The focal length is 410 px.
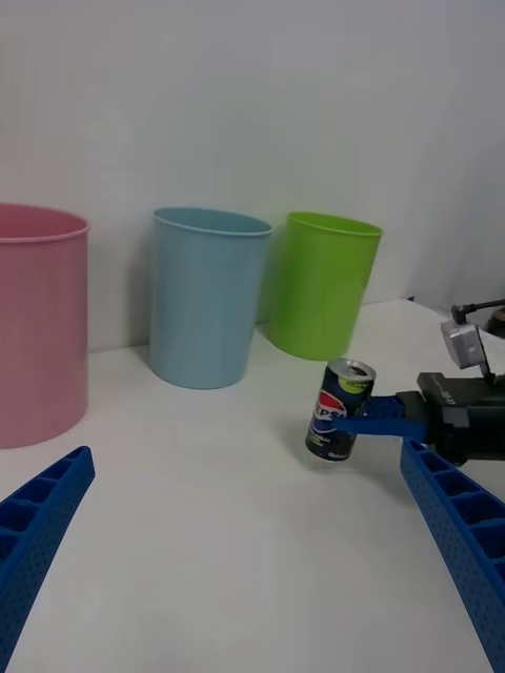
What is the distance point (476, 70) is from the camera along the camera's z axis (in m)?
0.799

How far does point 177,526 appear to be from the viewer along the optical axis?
0.349 meters

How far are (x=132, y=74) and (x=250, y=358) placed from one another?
1.322ft

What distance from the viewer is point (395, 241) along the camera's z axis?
91.3cm

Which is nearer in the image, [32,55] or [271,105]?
[32,55]

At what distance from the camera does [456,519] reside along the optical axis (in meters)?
0.103

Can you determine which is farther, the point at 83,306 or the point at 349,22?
the point at 349,22

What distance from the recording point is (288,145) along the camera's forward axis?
2.089ft

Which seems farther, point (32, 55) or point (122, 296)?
point (122, 296)

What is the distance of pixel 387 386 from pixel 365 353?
0.359 ft

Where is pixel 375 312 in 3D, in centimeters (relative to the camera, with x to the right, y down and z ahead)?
(27.6, -5.8, 92.0)

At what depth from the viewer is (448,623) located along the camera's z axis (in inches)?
12.36

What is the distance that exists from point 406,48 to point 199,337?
1.984 ft

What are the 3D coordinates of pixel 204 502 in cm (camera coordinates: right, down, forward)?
(-4.2, 14.9, 37.6)

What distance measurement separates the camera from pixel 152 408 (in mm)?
490

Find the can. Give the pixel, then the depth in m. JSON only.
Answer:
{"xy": [340, 408], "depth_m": 0.393}

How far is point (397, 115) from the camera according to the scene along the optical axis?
74.0 cm

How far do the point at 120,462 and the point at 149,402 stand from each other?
0.107 meters
